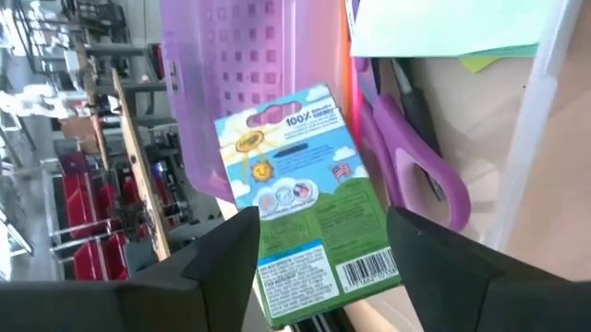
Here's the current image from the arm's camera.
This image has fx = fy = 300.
Query: Which direction of camera yaw, left or right, would bring the purple scissors closer to the middle of the image?
Result: Right.
Query: Which vertical edge of the frame is not the closest one to the purple scissors, right or left?
Result: Left.
